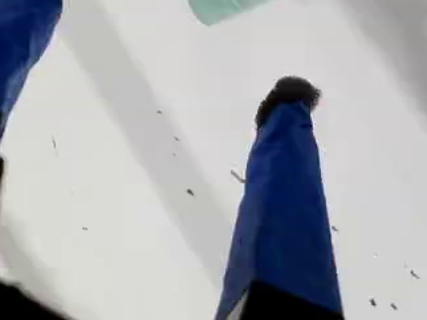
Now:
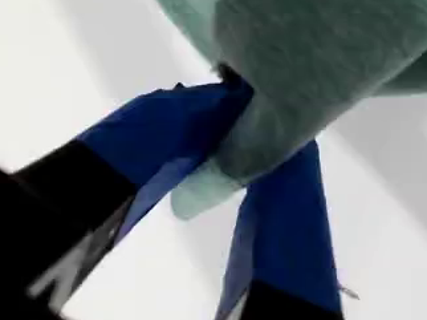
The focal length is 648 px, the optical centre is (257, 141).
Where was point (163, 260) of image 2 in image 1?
[133, 180]
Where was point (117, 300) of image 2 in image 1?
[108, 229]
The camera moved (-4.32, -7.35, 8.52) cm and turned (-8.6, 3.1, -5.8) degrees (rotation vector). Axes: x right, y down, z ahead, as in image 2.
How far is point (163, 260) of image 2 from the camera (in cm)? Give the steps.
Same point in image 1: (133, 180)
Lens distortion: small
Corrected for the turn = (133, 180) rotated by (8.6, -3.1, 5.8) degrees = (97, 68)
Shift in y = 68 - 260 = -192 px
Pixels from centre = 68 - 141 = -73 px
Depth = (focal length * move down - pixels from centre * move ahead) / shift = (648 * (-7.35) - (-73) * 8.52) / (-192) = (-4762.8 - (-621.96)) / (-192) = -4140.84 / (-192) = 21.6 cm
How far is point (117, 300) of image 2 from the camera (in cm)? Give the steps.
Same point in image 1: (108, 229)
Lens distortion: small
Corrected for the turn = (108, 229) rotated by (8.6, -3.1, 5.8) degrees = (69, 115)
Shift in y = 115 - 300 = -185 px
Pixels from centre = 115 - 141 = -26 px
Depth = (focal length * move down - pixels from centre * move ahead) / shift = (648 * (-7.35) - (-26) * 8.52) / (-185) = (-4762.8 - (-221.52)) / (-185) = -4541.28 / (-185) = 24.5 cm
